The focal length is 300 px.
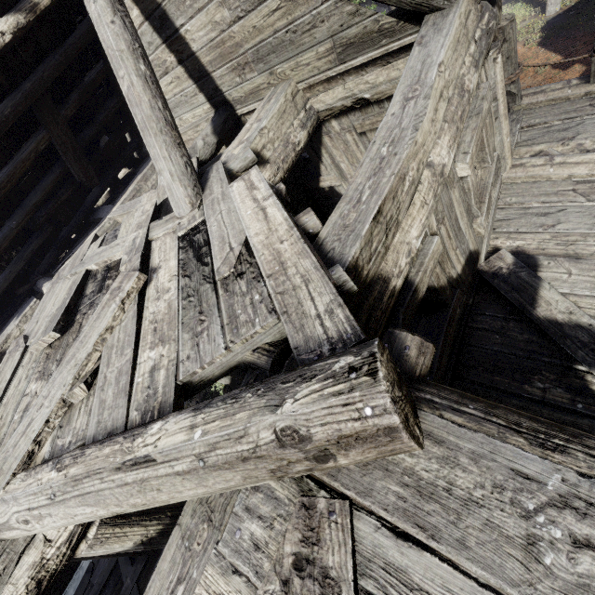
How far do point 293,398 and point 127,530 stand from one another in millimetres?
3724

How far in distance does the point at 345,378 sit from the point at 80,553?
3.95 metres

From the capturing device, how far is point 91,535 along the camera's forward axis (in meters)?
3.18

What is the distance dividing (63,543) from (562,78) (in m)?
15.6

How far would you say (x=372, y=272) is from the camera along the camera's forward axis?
2.33m

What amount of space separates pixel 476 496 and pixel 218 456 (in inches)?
42.2

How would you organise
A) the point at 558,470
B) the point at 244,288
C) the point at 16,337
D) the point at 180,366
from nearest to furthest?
the point at 558,470 → the point at 180,366 → the point at 244,288 → the point at 16,337

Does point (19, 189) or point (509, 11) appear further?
point (509, 11)

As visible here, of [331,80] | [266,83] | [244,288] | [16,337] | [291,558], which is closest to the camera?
[291,558]

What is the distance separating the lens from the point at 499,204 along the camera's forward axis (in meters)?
5.14

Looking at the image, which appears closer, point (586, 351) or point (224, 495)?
point (224, 495)

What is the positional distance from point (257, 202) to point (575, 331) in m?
4.10

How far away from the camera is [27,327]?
4180 mm

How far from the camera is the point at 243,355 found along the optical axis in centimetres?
195

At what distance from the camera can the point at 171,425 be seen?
1.53 metres

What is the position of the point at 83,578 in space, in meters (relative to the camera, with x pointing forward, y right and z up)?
(9.30, -6.70, -8.80)

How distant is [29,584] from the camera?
110 inches

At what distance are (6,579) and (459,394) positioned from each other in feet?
13.9

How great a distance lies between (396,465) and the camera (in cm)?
133

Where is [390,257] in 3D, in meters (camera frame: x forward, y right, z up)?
(2.48, 0.77, 0.34)

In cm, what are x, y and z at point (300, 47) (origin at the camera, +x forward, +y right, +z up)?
(432, 5, 363)

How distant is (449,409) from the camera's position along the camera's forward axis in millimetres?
1423

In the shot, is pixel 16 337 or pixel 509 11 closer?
pixel 16 337
